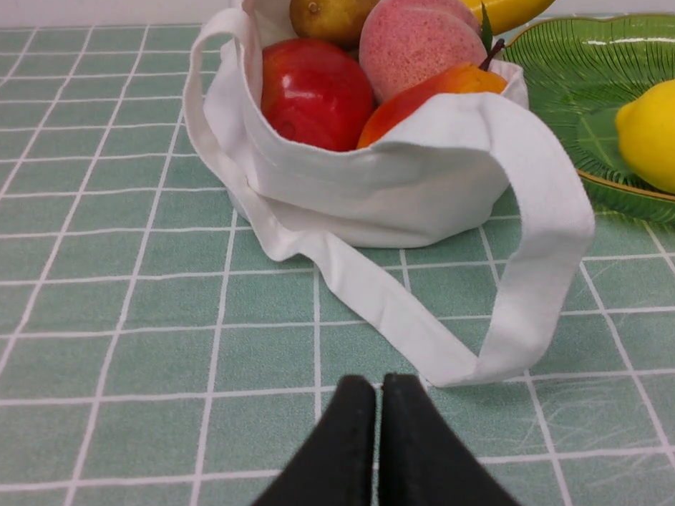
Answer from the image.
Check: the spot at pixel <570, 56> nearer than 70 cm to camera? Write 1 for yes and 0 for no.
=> 1
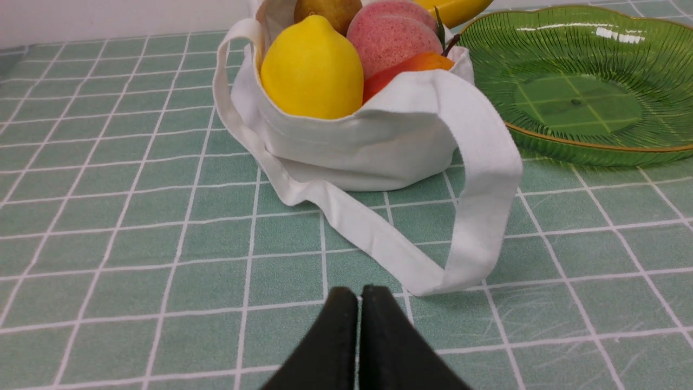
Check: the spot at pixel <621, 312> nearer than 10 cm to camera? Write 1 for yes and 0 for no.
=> 0
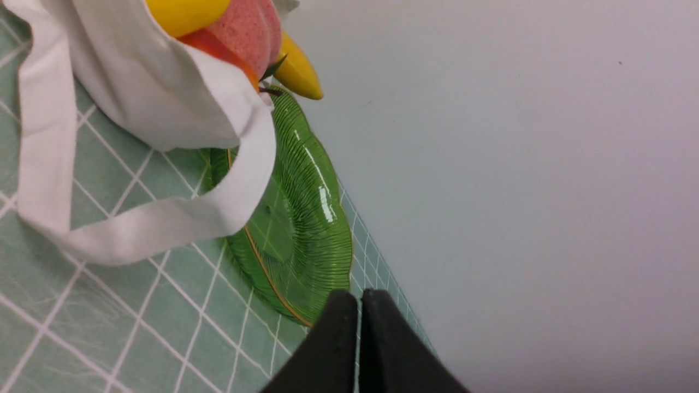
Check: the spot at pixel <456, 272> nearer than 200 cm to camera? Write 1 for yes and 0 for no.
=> 1
